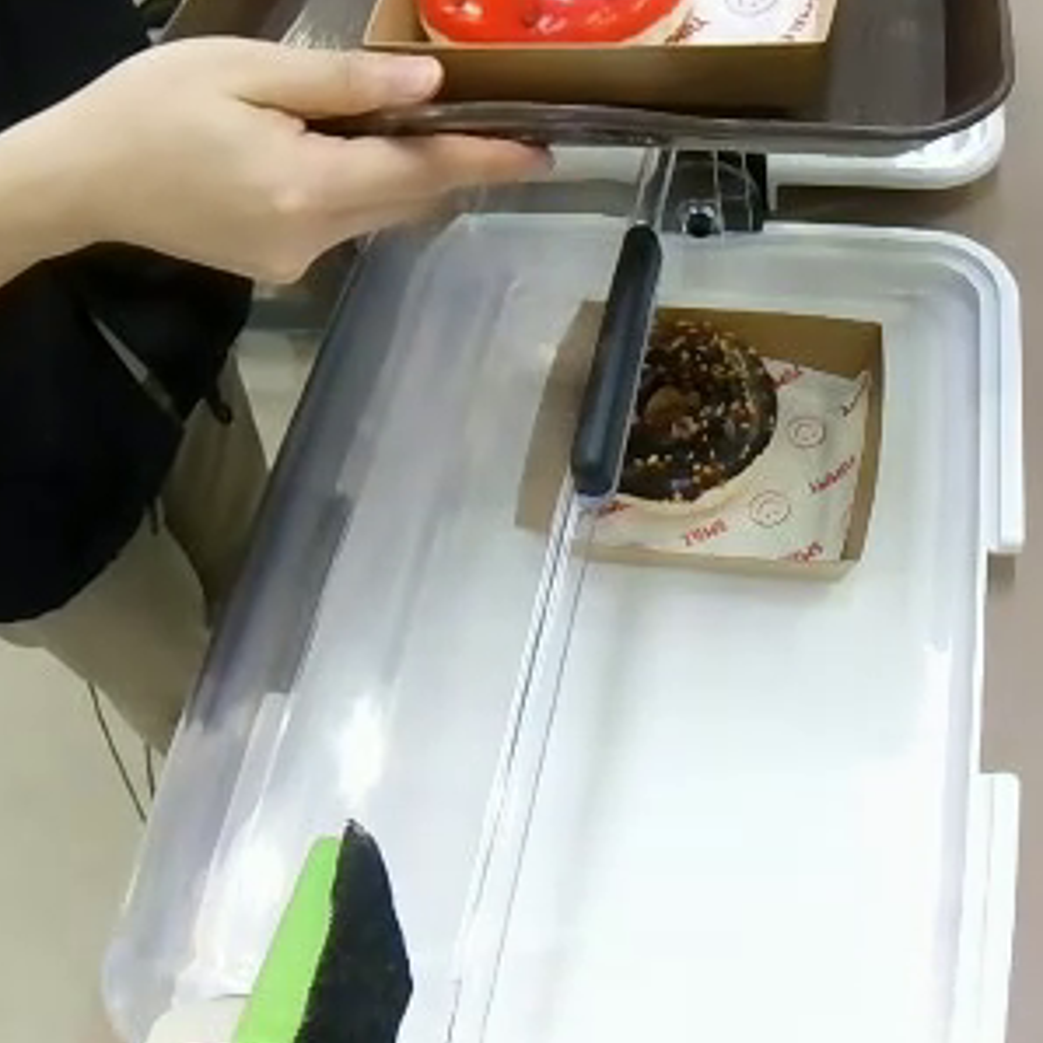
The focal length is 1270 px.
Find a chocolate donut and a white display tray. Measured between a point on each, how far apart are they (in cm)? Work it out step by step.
Chocolate donut: at (705, 421), depth ≈ 54.9 cm
White display tray: at (726, 978), depth ≈ 43.6 cm
Offset across the image ≈ 20.6 cm
Depth offset = 54.9 − 43.6 = 11.3 cm
Total distance = √(offset across the image² + depth offset²) = √(20.6² + 11.3²) = 23.5 cm
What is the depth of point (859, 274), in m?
0.605
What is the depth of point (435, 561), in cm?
54.6
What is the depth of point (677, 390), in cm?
55.9
